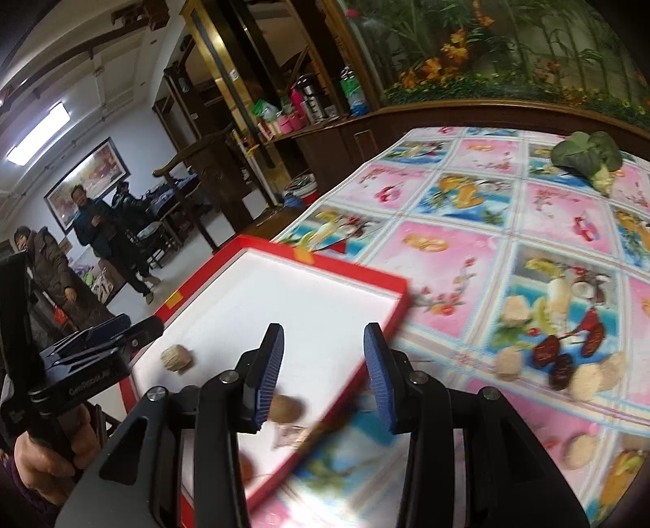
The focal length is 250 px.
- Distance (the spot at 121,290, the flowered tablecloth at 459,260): 179 in
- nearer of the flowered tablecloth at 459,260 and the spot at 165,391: The spot at 165,391
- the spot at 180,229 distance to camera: 134 in
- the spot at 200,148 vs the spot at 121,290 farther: The spot at 121,290
